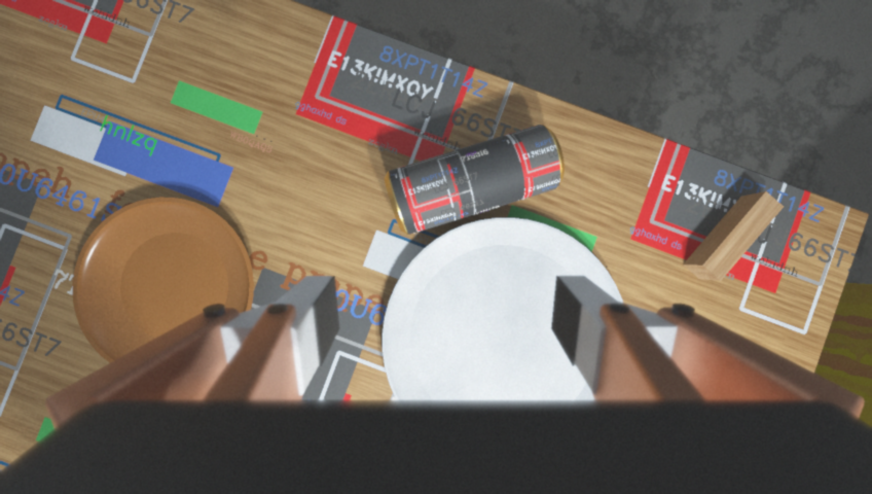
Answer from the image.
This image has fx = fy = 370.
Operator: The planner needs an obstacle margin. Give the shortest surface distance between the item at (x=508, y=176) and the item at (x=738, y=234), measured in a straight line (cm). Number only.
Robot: 13
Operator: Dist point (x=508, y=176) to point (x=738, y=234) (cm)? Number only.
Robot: 20
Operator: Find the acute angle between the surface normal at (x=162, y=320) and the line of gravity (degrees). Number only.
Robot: 0
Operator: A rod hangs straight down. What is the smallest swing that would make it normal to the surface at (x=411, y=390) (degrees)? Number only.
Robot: 27
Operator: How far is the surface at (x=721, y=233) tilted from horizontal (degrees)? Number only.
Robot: 90
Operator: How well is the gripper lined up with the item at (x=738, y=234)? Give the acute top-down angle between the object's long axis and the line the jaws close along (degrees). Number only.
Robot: 49
